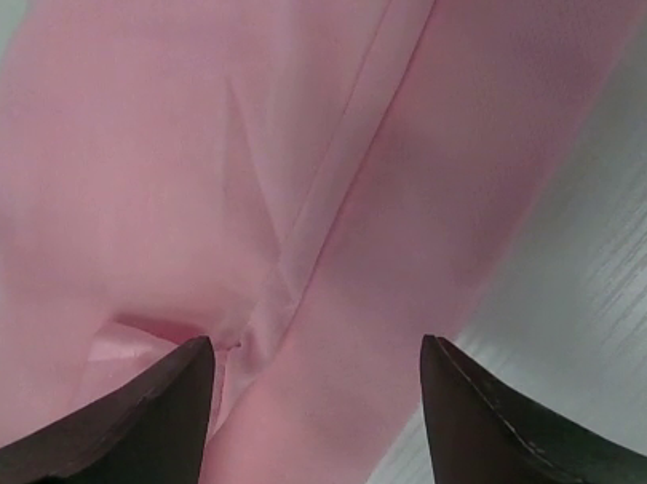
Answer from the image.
**Question:** Would you say the cloth at [334, 173] or pixel [216, 462] is farther from the camera? Reply in plain English.
**Answer:** Pixel [216, 462], I'd say.

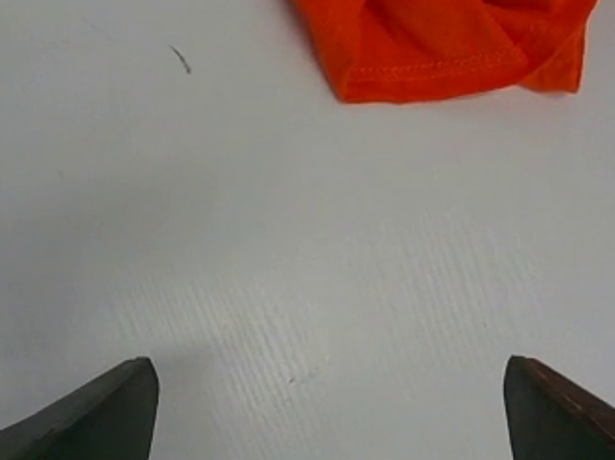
**Question:** Would you say pixel [563, 180] or pixel [65, 149] is farther from the camera? Reply in plain English.
**Answer:** Pixel [563, 180], I'd say.

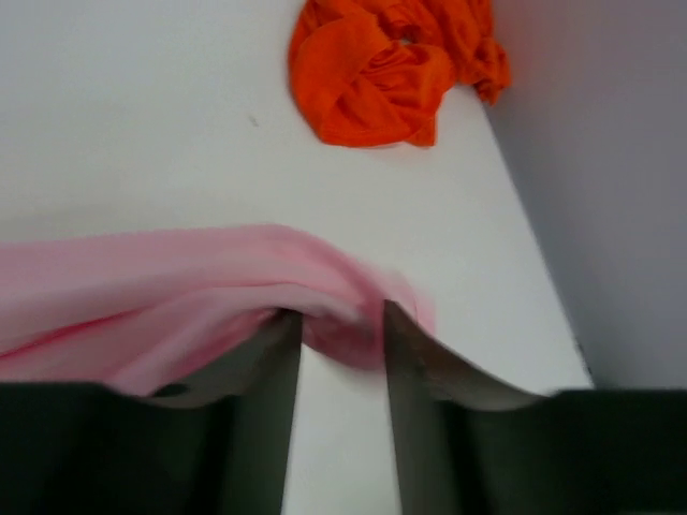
**Question:** Would you say pixel [321, 449] or pixel [638, 192] is farther from the camera? Reply in plain English.
**Answer:** Pixel [638, 192], I'd say.

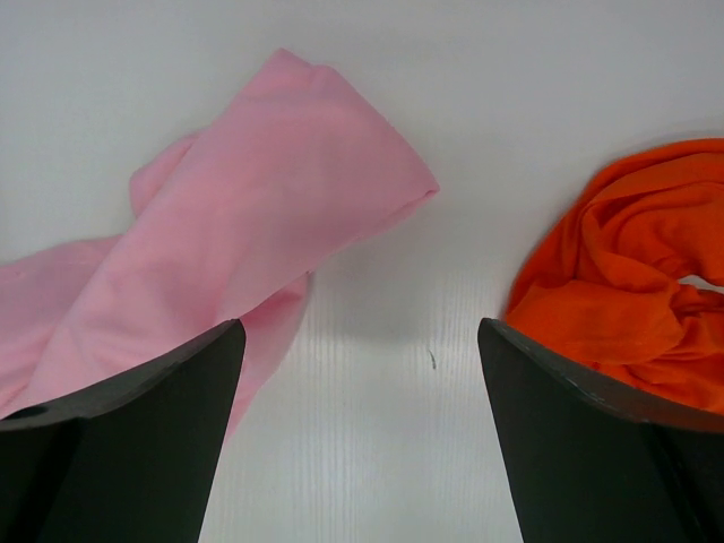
**Question:** Would you say the bright orange t-shirt at [634, 272] or pixel [610, 155] is farther from the camera? Reply in plain English.
**Answer:** Pixel [610, 155], I'd say.

